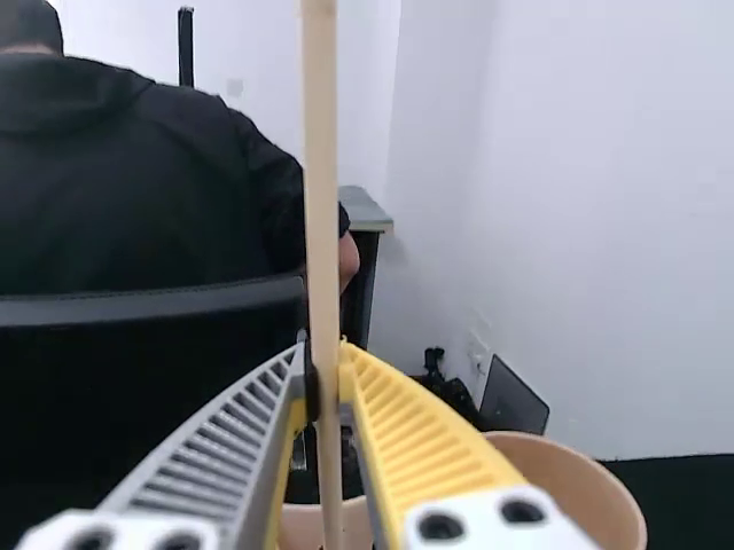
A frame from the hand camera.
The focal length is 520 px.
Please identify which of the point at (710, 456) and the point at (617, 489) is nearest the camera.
the point at (617, 489)
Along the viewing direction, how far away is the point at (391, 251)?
~1.67 m
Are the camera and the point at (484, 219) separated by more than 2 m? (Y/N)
N
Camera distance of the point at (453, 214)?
~1.62 m
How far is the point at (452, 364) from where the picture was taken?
~1.69 m
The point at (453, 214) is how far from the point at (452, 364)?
~0.48 m
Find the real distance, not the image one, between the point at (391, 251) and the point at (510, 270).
~0.44 m
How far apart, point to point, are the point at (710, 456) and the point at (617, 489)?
~0.42 m
